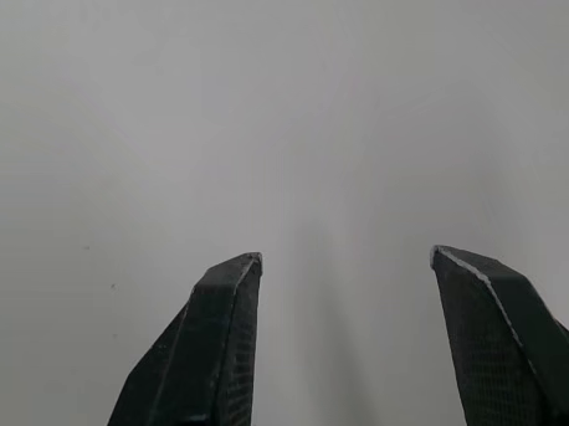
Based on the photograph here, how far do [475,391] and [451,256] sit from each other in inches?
1.00

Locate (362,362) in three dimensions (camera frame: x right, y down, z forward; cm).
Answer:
(2.6, 5.1, 16.2)

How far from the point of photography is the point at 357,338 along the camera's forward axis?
164 millimetres

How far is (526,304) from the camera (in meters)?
0.068

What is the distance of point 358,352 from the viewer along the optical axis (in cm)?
16.3

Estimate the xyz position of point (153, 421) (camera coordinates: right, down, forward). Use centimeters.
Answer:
(-1.6, 2.6, 6.1)

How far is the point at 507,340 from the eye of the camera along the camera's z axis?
6.5 centimetres

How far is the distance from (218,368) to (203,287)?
1.7 cm

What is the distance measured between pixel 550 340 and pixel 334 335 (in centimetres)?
10.8

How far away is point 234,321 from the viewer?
73 millimetres

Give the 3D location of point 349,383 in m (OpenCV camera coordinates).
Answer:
(0.022, 0.057, 0.161)

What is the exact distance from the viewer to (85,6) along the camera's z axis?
0.168 meters

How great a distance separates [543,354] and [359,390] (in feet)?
0.351

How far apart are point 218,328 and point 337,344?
103mm

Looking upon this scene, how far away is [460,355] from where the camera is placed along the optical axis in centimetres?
8.7

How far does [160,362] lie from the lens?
0.069 m

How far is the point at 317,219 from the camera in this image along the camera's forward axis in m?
0.171
